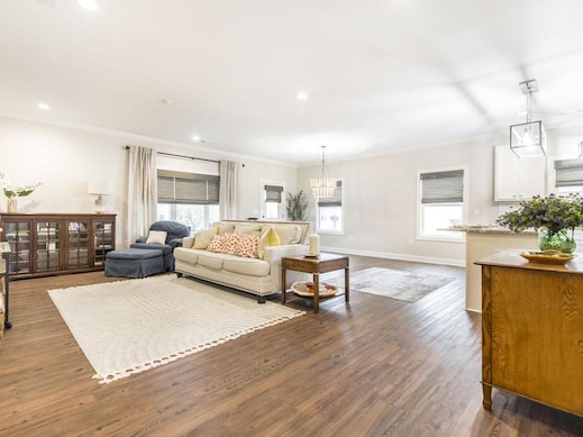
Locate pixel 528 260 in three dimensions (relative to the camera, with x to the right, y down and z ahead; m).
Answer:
(1.33, 0.23, 1.90)

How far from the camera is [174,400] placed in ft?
5.90

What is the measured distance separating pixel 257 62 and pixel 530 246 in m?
3.46

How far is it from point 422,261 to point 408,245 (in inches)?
19.0

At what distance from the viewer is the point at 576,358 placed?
163 cm

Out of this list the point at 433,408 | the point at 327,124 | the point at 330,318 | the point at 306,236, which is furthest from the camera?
the point at 327,124

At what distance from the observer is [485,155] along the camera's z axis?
6.50 meters

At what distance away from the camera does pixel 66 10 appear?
7.65 ft

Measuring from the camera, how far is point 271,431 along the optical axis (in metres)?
1.58

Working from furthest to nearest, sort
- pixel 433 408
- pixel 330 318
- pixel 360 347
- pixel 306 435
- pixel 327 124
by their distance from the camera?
pixel 327 124 → pixel 330 318 → pixel 360 347 → pixel 433 408 → pixel 306 435

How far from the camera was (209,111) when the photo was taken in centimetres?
482

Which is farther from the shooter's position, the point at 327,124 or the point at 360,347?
the point at 327,124

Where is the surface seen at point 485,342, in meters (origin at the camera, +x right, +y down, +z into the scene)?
(1.08, 0.69, 1.88)

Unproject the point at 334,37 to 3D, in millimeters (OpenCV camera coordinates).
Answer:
(373, -1630, 2859)

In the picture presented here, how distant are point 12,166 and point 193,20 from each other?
437 centimetres

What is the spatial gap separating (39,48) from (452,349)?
4.64 metres

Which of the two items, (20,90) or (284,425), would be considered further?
(20,90)

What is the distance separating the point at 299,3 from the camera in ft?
7.80

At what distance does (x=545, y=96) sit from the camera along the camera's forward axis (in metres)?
4.40

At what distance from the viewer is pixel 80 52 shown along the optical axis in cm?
295

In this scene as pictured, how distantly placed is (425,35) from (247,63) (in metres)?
1.70

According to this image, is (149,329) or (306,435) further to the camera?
(149,329)

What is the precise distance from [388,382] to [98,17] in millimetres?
3504
